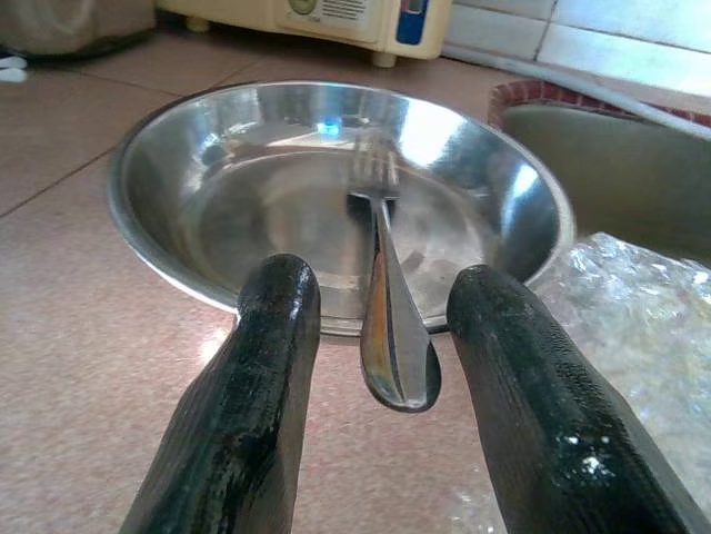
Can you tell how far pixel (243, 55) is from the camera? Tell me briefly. Close to 0.342 metres.
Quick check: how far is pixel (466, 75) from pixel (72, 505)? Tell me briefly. Close to 0.389 metres.
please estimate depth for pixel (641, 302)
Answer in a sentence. Pixel (641, 302) sits about 0.100 metres away.
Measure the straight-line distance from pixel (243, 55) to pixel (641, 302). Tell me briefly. roughly 0.332 metres
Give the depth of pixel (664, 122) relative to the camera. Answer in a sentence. I'd estimate 0.378 metres.
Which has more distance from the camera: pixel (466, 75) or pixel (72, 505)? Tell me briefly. Pixel (466, 75), I'd say.
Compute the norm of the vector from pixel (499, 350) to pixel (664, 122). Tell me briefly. Somewhere around 0.409 metres.
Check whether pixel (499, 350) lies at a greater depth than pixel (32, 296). no
